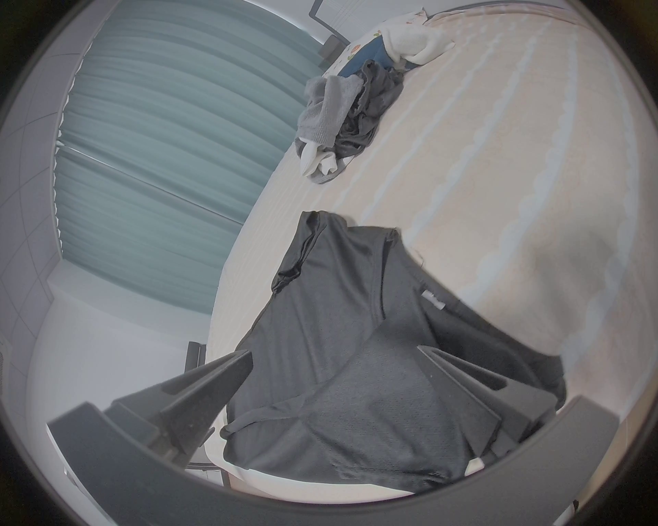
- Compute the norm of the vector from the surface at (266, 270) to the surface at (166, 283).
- Estimated: 221 cm.
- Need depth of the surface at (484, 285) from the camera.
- Estimated at 10 cm.
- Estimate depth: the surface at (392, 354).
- Maybe 13 cm.
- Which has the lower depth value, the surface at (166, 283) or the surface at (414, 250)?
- The nearer one is the surface at (414, 250).
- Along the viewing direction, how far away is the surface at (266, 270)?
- 45 cm from the camera.
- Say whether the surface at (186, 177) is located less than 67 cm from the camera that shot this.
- No.
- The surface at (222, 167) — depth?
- About 125 cm.
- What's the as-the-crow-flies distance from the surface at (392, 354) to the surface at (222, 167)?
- Roughly 170 cm in a straight line.
